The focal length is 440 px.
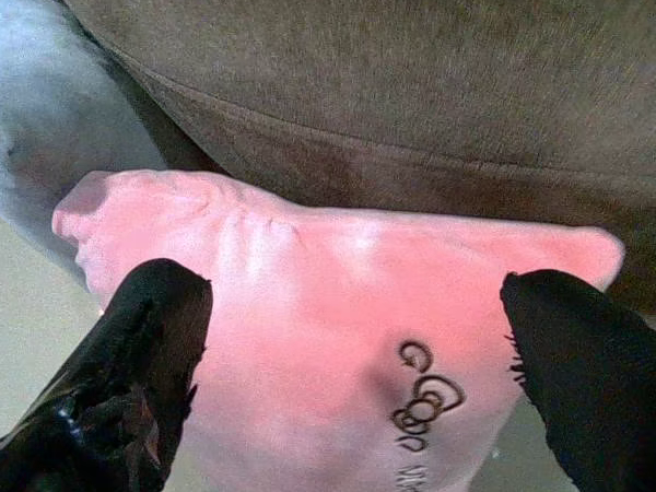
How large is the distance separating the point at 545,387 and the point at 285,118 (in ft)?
0.557

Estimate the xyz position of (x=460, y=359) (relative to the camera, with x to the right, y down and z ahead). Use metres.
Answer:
(0.055, 0.047, 0.184)

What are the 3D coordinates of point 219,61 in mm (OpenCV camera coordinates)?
(-53, -90, 215)

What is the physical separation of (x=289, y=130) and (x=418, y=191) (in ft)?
0.233

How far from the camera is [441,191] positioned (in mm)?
210

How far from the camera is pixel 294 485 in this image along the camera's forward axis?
240 mm

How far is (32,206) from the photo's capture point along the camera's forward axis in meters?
0.265

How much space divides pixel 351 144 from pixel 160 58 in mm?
118

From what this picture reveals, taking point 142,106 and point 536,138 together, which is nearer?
point 536,138

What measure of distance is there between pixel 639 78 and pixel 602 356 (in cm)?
11.7

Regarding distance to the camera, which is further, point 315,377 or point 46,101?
point 46,101

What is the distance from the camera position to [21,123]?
23.4cm

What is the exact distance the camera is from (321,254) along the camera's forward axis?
0.214 meters

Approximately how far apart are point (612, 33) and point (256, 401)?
20.0 cm

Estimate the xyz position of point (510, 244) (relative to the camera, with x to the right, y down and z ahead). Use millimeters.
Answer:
(81, -1, 197)

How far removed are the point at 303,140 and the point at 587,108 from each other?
123mm

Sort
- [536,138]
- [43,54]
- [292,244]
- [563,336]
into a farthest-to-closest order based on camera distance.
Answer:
1. [43,54]
2. [292,244]
3. [536,138]
4. [563,336]

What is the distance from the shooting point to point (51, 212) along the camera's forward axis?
0.272m

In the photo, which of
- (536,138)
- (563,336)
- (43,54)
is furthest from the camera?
(43,54)

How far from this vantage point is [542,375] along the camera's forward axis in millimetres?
90

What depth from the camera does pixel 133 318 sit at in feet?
0.236

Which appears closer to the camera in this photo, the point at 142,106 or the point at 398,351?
the point at 398,351

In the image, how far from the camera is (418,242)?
0.671 ft
